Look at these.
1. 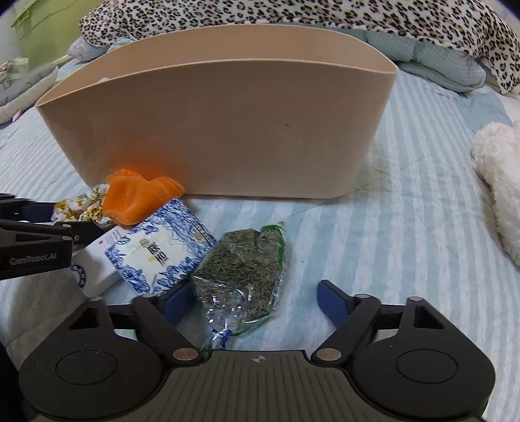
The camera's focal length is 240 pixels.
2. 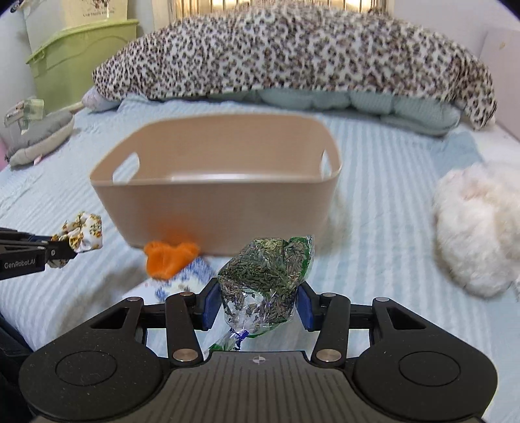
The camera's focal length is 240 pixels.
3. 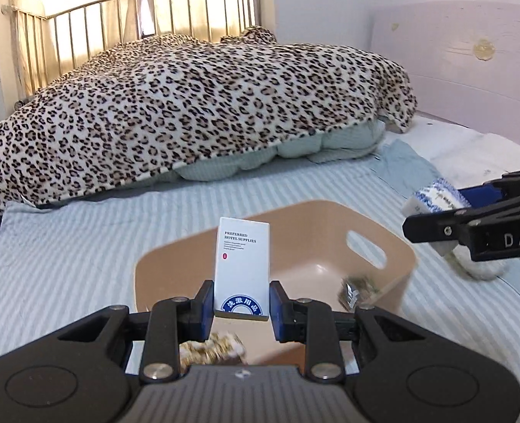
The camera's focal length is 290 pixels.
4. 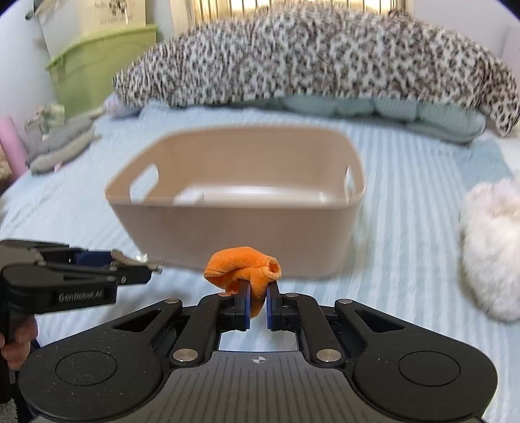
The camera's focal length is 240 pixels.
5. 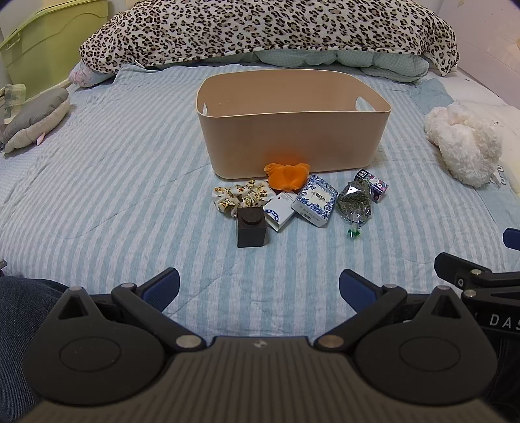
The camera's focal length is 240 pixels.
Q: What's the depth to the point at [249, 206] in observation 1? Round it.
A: 0.19 m
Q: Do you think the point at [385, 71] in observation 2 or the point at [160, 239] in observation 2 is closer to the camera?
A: The point at [160, 239] in observation 2
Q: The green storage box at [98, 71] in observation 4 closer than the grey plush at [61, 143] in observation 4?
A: No
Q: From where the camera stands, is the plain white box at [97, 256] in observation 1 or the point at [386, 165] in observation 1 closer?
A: The plain white box at [97, 256] in observation 1
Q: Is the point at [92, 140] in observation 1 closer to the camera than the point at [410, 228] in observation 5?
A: Yes
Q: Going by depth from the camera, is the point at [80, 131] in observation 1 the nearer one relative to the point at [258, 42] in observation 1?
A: Yes
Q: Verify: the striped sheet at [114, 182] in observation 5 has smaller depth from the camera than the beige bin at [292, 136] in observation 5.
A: No
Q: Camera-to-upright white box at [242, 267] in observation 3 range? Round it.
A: 0.15 m
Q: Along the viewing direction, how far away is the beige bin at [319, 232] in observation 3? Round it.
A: 0.44 m
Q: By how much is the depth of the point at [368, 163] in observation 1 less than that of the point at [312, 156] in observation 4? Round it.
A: 0.13 m
